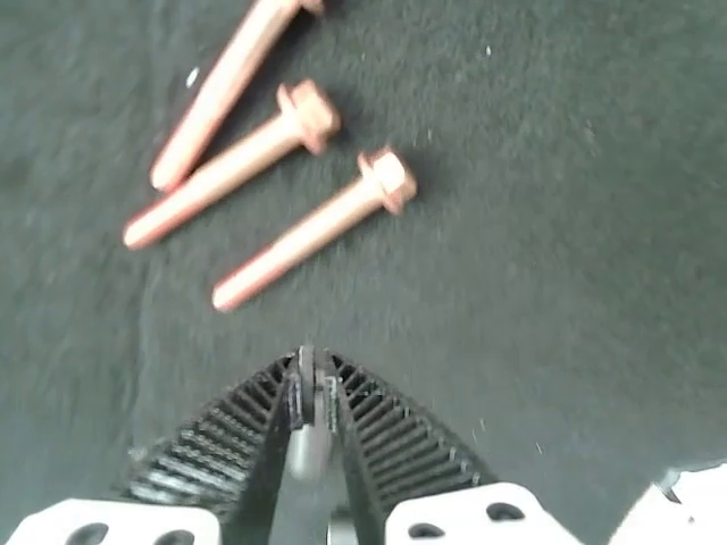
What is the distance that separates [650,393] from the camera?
18.8 centimetres

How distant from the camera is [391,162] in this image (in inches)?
5.68

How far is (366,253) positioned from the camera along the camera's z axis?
16.0 centimetres

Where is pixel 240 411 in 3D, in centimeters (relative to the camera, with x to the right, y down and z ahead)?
(-2.2, 2.8, 10.0)

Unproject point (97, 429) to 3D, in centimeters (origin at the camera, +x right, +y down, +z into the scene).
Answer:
(-9.3, 6.0, 18.8)

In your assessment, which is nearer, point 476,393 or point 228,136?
point 228,136

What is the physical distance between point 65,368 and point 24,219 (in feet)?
0.18

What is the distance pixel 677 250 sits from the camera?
16.3cm

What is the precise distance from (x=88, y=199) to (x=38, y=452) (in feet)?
0.35

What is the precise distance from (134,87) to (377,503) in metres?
0.12

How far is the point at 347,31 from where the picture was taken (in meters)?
0.13

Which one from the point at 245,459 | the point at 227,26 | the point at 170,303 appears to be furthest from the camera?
the point at 170,303

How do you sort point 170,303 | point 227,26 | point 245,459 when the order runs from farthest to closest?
point 170,303
point 227,26
point 245,459

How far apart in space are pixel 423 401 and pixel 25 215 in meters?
0.14

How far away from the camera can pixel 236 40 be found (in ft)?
0.43

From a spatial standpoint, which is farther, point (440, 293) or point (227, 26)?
point (440, 293)

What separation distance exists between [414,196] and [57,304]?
0.385 feet

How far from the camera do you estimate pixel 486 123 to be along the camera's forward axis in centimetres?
14.4

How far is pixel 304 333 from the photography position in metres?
0.17

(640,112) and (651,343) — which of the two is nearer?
(640,112)

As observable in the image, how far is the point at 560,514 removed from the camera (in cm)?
21.5

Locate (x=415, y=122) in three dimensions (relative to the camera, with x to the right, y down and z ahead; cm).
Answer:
(1.7, -3.9, 14.3)

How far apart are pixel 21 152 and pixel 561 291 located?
166mm
